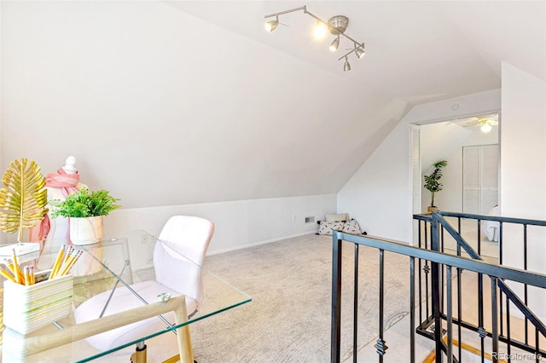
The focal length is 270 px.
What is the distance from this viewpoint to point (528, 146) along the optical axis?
227cm

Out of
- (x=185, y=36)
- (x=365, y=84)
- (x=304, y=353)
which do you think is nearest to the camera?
(x=304, y=353)

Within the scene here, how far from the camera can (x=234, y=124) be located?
2.99 m

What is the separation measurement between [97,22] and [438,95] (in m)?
4.03

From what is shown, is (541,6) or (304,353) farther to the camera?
(304,353)

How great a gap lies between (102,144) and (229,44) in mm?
1481

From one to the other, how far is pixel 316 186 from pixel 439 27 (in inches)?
128

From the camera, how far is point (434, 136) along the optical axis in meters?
5.83

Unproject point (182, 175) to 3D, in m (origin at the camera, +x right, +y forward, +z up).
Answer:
(-1.09, 3.22, 0.08)

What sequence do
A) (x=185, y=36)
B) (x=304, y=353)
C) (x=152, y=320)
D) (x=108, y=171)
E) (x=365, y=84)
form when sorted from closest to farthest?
1. (x=152, y=320)
2. (x=304, y=353)
3. (x=185, y=36)
4. (x=108, y=171)
5. (x=365, y=84)

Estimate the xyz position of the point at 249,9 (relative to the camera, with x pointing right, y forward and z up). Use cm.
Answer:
(-16, 189, 121)

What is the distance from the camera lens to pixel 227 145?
319cm

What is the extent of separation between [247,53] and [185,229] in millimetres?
1631

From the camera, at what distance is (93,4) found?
1.72 meters

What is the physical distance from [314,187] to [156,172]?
2.92 meters

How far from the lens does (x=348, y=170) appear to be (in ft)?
16.9

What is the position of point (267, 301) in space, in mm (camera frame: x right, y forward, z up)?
(-51, 2457, -1096)

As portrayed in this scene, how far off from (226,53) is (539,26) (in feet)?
6.60

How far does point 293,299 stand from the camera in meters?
2.50

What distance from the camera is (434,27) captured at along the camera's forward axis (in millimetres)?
2078

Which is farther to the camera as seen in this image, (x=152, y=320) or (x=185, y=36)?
(x=185, y=36)

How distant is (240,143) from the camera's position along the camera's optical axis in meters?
3.27

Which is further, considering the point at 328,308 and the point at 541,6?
the point at 328,308
